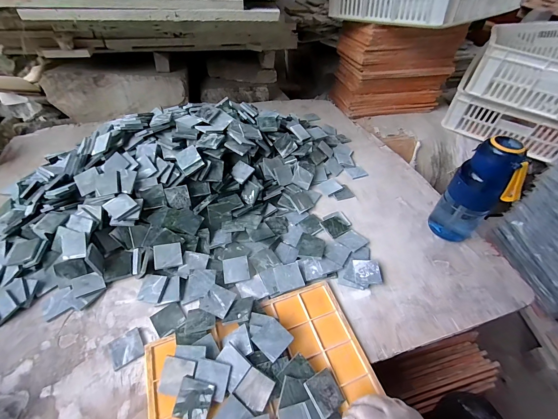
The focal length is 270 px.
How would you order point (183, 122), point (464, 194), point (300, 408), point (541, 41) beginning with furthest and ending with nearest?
point (541, 41) → point (183, 122) → point (464, 194) → point (300, 408)

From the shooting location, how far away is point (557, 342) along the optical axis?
31.94 inches

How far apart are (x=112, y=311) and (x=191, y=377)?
206 millimetres

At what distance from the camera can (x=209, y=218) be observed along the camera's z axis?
587 mm

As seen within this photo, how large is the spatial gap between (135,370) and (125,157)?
1.343 ft

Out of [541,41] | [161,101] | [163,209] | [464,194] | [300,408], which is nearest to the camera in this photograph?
[300,408]

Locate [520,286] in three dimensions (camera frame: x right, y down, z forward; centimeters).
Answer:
(46.1, 14.6, 52.1)

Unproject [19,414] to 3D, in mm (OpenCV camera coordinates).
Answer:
(-368, 291, 389)

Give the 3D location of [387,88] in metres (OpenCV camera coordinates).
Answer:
(0.371, -0.414, 0.936)

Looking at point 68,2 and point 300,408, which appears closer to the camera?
point 300,408

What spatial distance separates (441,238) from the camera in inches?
23.53

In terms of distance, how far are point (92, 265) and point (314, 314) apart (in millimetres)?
421

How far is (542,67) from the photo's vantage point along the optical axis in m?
0.730

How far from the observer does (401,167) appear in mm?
759

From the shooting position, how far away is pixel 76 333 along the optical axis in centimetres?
46.7

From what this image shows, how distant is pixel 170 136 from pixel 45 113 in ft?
2.244

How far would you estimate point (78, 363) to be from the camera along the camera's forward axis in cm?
43.6

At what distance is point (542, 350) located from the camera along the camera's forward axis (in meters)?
0.827

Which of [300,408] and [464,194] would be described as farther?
[464,194]

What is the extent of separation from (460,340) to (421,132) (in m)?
0.647

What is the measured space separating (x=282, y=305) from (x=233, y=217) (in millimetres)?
218

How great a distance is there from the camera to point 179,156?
0.602 metres

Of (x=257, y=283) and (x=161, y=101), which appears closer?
(x=257, y=283)
